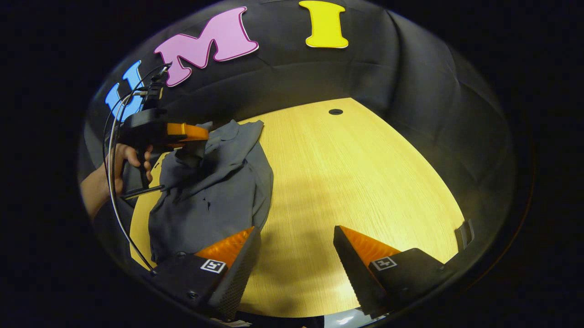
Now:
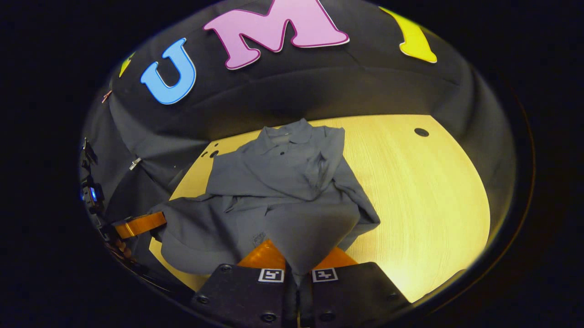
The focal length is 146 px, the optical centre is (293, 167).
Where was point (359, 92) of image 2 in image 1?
[274, 89]
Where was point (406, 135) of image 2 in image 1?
[320, 117]
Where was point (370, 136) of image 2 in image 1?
[285, 124]
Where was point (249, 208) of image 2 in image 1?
[190, 195]
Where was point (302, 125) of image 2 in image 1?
[230, 125]
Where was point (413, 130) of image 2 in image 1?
[328, 111]
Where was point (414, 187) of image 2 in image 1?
[321, 155]
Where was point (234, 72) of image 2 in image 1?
[173, 88]
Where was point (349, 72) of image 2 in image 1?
[262, 74]
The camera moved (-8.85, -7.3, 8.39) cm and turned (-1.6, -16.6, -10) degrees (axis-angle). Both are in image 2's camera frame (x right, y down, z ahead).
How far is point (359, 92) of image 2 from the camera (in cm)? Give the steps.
Match in image 1: (274, 89)
Lens distortion: too large to triangulate
Depth: about 38.7 cm
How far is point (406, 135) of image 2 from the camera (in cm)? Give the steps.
Match in image 1: (320, 117)
Lens distortion: too large to triangulate
Depth: about 35.0 cm
